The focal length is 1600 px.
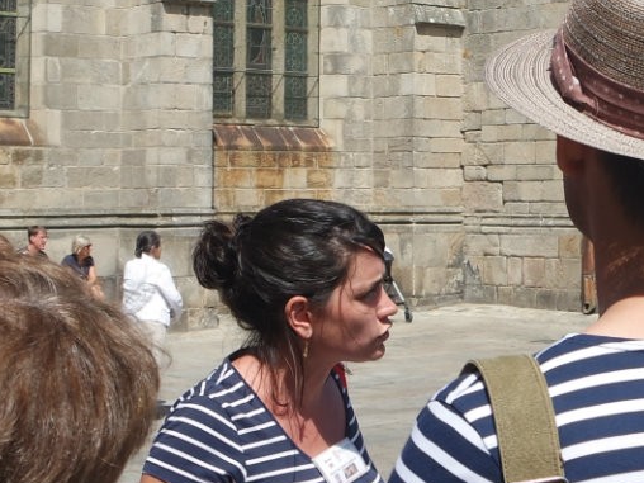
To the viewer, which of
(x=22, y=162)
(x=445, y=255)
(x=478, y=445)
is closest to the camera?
(x=478, y=445)

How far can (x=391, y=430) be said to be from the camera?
920 centimetres

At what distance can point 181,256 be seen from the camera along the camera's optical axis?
15282 mm

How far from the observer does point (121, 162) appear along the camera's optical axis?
50.0 ft

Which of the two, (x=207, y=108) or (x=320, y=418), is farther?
(x=207, y=108)

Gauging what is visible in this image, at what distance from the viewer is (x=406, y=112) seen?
16980mm

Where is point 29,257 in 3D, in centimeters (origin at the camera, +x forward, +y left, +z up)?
(215, 38, -2)

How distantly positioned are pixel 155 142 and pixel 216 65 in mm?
1527

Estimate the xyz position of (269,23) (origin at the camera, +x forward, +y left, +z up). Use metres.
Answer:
(16.80, 0.55, 2.30)

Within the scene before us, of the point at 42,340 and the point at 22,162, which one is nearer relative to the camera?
the point at 42,340

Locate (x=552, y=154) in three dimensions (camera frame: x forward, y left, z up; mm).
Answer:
(16588, -2416, 916)

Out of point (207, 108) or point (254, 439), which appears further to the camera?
point (207, 108)

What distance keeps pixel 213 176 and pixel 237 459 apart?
12998 mm

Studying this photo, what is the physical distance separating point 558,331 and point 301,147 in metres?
3.36

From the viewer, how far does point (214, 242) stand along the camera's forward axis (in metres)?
3.37

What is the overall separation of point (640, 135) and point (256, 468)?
1.37m

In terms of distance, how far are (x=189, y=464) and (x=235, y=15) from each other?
45.5 feet

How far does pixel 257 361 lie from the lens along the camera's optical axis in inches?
123

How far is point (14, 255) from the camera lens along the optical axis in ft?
7.34

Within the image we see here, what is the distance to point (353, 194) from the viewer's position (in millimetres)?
17068

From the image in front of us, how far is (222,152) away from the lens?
53.1 ft

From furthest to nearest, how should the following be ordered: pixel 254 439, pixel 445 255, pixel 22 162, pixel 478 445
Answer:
pixel 445 255 → pixel 22 162 → pixel 254 439 → pixel 478 445

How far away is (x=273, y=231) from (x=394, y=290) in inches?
21.5
